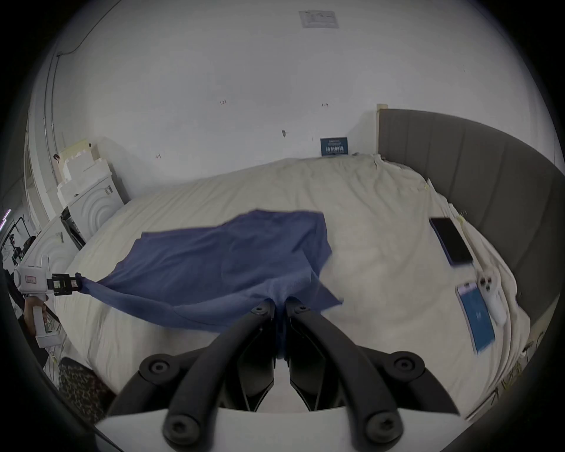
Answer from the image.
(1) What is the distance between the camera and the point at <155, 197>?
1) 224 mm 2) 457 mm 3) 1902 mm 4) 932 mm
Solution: 4
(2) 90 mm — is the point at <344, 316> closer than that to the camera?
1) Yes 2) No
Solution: 2
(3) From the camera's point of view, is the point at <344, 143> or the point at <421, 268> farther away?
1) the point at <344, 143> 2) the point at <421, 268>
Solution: 1
